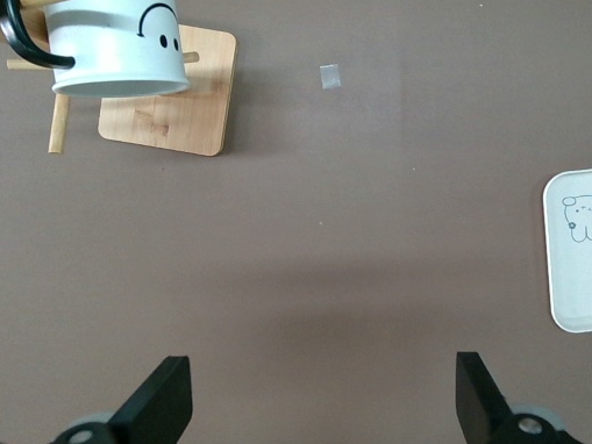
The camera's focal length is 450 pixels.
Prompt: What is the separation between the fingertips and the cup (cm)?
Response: 25.9 cm

